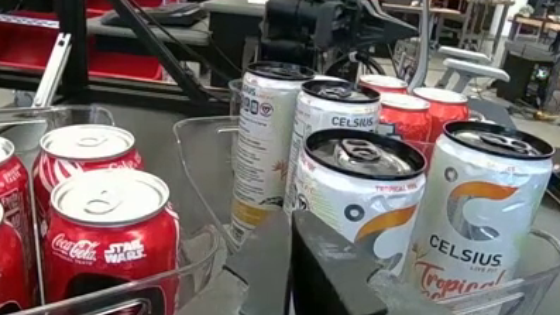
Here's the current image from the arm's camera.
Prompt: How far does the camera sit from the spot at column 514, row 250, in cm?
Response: 26.7

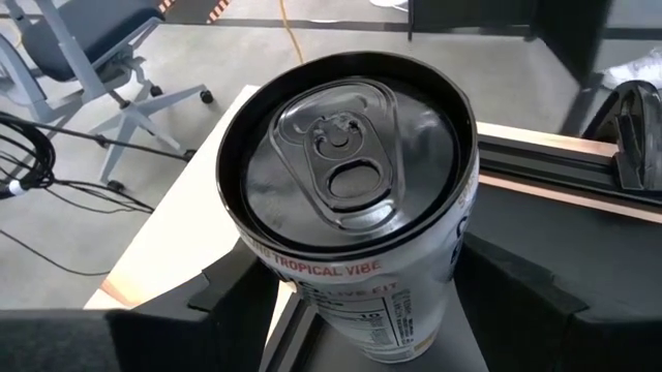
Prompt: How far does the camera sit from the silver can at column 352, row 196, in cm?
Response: 6.3

